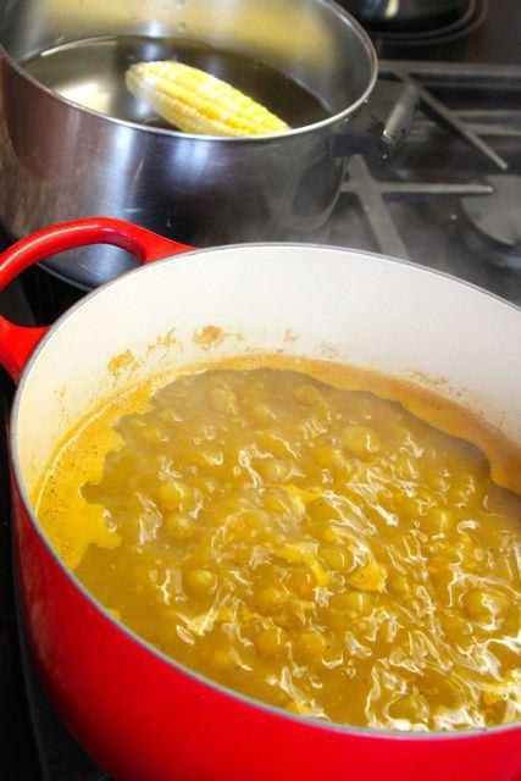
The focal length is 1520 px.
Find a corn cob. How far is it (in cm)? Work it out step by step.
Location: (199, 100)
Edge pixels: (126, 75), (287, 129)
Size in the image = √((287 - 126)² + (129 - 75)²) = 170 px
Actual size ≈ 13.3 cm
Distance = focal length × actual size / size in the image = 1520 × 13.3 / 170 = 118.9 cm
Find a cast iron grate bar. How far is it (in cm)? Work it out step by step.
Location: (393, 190)
Edge pixels: (345, 195), (493, 190)
Size in the image = √((493 - 345)² + (195 - 190)²) = 148 px
Actual size ≈ 12.3 cm
Distance = focal length × actual size / size in the image = 1520 × 12.3 / 148 = 126.3 cm
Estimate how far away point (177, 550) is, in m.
0.943
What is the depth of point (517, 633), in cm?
94.3
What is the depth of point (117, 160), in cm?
106.0
